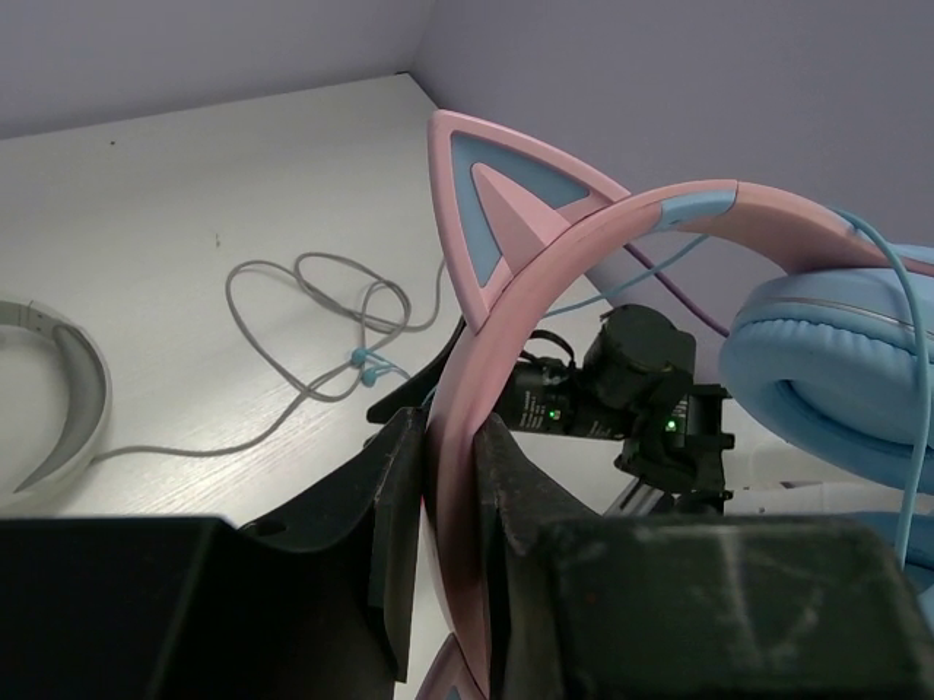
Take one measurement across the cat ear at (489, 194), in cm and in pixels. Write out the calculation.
Actual span: about 4.0 cm
Endpoints: (429, 128), (541, 251)
Apparent span = sqrt((541 - 429)^2 + (251 - 128)^2) = 166 px
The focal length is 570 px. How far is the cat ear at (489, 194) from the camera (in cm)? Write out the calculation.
Distance = focal length * actual span / apparent span = 570 * 4.0 / 166 = 13.7 cm
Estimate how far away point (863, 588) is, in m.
0.031
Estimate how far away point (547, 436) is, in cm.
69.3
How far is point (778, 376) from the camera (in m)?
0.173
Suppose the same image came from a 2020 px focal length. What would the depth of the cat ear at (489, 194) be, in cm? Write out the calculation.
Distance = focal length * actual span / apparent span = 2020 * 4.0 / 166 = 48.7 cm
